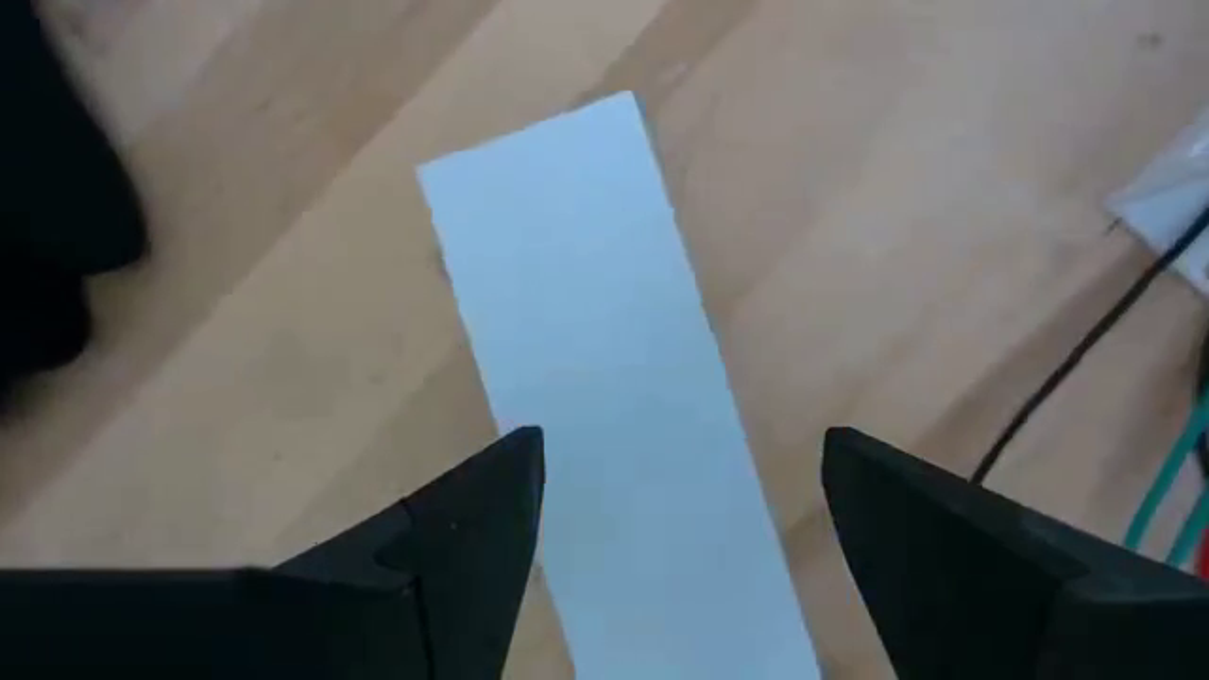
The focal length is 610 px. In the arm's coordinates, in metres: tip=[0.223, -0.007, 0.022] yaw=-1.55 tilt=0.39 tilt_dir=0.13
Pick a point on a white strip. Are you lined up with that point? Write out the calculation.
White strip: at (594, 346)
Spot straight below the gripper: (661, 437)
Gap right in the image ≈ -0.015 m
Gap up in the image ≈ 0.020 m
Image right, in the arm's axes = (cos(yaw), sin(yaw)) = (cos(-1.55), sin(-1.55)) = (0.021, -1.000)
Image up, in the arm's axes = (-sin(yaw), cos(yaw)) = (1.000, 0.021)
Move = gap right × image right + gap up × image up = -0.015 × (0.021, -1.000) + 0.020 × (1.000, 0.021) = (0.020, 0.015) m
Goal = tip + move = (0.223, -0.007) + (0.020, 0.015) = (0.243, 0.008) m
Distance to move = √(0.020² + 0.015²) = 0.025 m
Lined up (within 0.02 m)? 0.025 ≥ 0.02, so no
